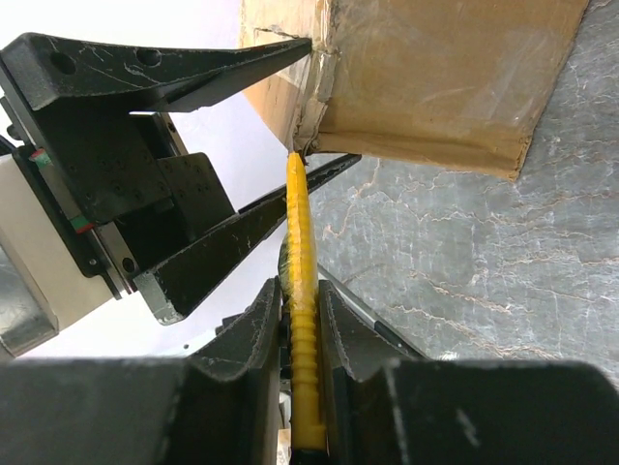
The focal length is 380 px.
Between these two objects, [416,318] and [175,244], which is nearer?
[175,244]

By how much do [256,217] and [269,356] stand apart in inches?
3.77

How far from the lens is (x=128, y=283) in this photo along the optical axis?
0.449 ft

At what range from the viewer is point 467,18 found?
0.568ft

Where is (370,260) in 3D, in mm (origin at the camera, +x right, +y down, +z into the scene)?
(69, 29, 411)

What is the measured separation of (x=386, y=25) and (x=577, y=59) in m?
0.11

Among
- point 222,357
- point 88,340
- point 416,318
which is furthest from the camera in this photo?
point 88,340

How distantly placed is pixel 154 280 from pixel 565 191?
8.15 inches

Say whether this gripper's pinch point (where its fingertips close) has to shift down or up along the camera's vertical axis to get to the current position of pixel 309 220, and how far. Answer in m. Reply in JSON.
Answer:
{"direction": "up", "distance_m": 0.025}

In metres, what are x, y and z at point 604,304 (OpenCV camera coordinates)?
(0.147, 0.035, 0.185)

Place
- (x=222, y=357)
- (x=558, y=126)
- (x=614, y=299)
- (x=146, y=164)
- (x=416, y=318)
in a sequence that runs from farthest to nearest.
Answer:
(x=416, y=318)
(x=558, y=126)
(x=614, y=299)
(x=146, y=164)
(x=222, y=357)

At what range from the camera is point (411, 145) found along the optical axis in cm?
20.3

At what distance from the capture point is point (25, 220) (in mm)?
119

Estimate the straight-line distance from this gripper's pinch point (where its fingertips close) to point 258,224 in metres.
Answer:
0.04

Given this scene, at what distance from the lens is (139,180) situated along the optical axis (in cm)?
15.3

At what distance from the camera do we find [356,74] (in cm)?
17.2

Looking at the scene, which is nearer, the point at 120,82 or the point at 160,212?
the point at 120,82

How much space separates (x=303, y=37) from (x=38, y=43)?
0.377 feet

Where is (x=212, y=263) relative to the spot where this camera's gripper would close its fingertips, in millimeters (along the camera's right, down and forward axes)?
(-36, -9, 1)

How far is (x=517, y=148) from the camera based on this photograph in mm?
220

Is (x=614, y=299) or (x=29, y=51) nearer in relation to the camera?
(x=29, y=51)

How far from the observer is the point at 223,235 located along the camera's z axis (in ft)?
0.51

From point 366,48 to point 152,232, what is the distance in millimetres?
125

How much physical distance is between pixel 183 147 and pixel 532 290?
0.713ft

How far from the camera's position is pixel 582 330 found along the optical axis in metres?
0.20

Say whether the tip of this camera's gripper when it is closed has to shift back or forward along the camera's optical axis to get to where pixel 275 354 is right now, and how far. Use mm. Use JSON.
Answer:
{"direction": "back", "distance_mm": 64}

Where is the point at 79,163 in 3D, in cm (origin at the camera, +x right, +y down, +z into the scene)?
(-7.8, -2.4, 12.9)
